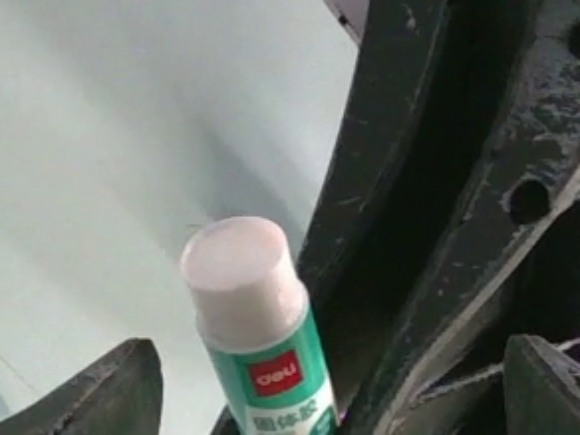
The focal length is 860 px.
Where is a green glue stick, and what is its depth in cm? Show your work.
Position in the image: (255, 318)
Edge pixels: (226, 390), (322, 352)
Size in pixels = √((322 - 226)² + (390 - 352)²) = 103 px
Real size ≈ 1.8 cm
Distance from the camera = focal length · real size / size in pixels = 860 · 1.8 / 103 = 15.0 cm
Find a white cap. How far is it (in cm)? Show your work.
Position in the image: (237, 257)
Edge pixels: (223, 222), (265, 346)
Size in pixels = √((265 - 223)² + (346 - 222)²) = 131 px
Real size ≈ 2.2 cm
Distance from the camera = focal length · real size / size in pixels = 860 · 2.2 / 131 = 14.4 cm
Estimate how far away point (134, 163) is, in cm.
48.9
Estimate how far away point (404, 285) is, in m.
0.194
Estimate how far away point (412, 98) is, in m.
0.185
